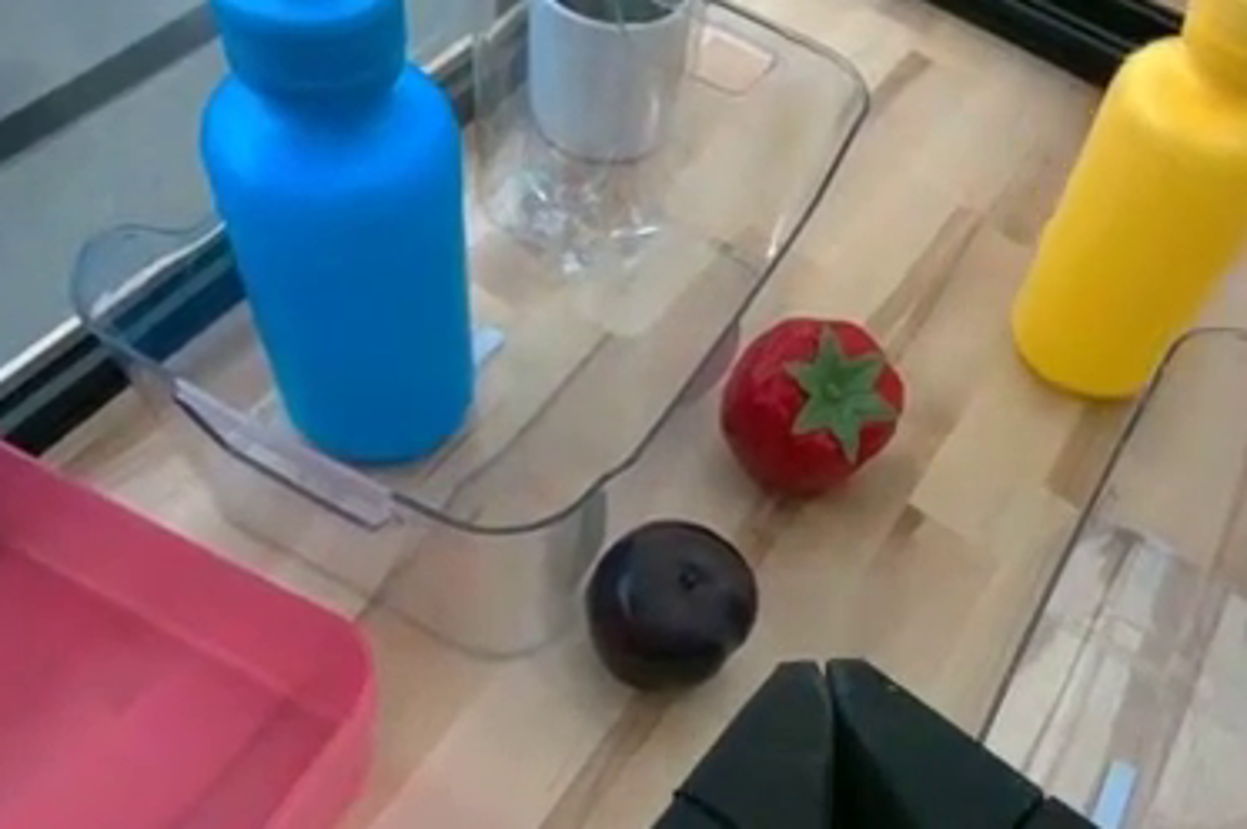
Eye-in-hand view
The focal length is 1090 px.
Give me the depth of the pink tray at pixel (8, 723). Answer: Maybe 0.340 metres.
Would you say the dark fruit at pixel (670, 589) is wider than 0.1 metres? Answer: no
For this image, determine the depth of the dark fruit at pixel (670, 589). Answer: 0.348 metres or so.
